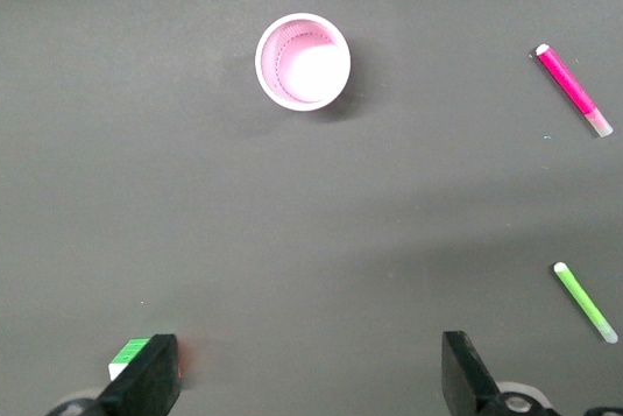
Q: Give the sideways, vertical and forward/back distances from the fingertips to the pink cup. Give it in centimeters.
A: left 3.4 cm, up 19.0 cm and forward 36.9 cm
